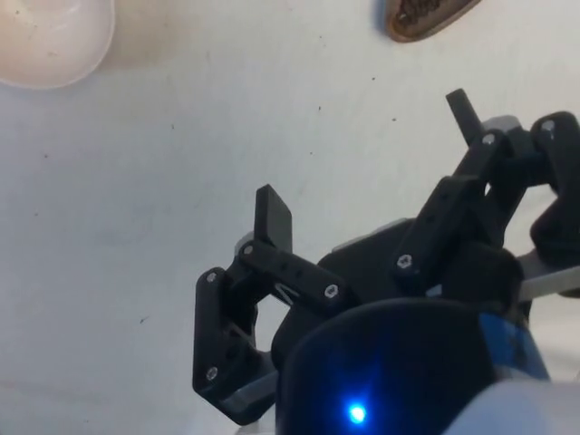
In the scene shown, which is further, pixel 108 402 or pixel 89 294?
pixel 108 402

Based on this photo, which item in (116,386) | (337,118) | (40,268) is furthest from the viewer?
(116,386)

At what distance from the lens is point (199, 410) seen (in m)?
0.743

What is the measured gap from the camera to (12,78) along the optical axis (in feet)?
1.278

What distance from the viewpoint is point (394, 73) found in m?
0.460

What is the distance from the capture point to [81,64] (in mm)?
392

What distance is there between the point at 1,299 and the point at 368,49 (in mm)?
455

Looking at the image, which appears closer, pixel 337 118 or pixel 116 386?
pixel 337 118

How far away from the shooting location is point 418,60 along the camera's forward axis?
454 mm

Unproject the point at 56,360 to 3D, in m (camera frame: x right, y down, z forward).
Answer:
(-0.279, 0.158, 0.659)

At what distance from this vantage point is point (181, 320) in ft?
2.071

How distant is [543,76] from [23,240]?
501mm

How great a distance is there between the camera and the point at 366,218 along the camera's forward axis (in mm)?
555

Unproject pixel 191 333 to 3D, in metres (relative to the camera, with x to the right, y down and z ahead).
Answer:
(-0.117, 0.124, 0.647)

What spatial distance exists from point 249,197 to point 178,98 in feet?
0.382

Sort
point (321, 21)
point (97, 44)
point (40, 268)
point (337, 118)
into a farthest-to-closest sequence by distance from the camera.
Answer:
point (40, 268)
point (337, 118)
point (321, 21)
point (97, 44)

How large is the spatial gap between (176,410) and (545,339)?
48.3 cm

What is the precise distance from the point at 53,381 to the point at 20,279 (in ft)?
0.571

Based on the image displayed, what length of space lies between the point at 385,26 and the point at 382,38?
0.93 inches

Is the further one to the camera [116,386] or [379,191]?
[116,386]

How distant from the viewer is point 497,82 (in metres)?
0.472

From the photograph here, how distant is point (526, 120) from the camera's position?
496 millimetres

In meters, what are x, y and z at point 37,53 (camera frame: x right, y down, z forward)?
(-0.186, -0.127, 0.407)
